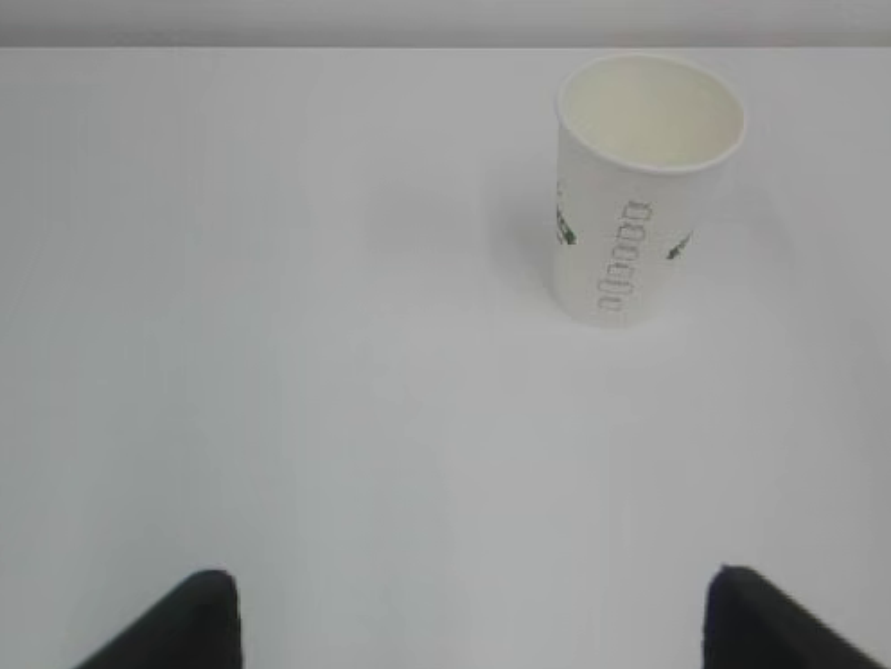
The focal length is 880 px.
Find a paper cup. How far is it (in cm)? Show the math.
Pixel: (649, 124)
Opposite edges: (647, 314), (652, 57)
Apparent size = √((652 - 647)² + (314 - 57)²) = 257 px
Physical size ≈ 12.7 cm
Depth = focal length × physical size / apparent size = 880 × 12.7 / 257 = 43.5 cm
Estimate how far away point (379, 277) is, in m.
0.494
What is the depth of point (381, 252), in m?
0.507
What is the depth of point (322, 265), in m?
0.498
